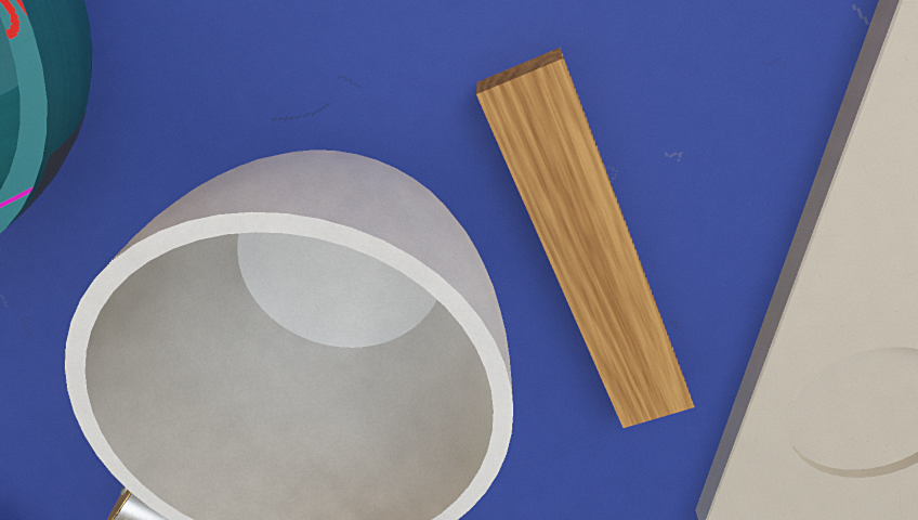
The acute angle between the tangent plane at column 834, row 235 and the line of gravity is 90°.
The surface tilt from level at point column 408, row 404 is 74°.
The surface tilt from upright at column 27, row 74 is 90°.
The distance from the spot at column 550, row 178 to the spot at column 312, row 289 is 68 millimeters.
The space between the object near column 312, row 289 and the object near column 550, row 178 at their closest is 17 millimeters.
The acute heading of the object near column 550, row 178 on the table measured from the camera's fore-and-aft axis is 28°.
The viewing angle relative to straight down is 30°.
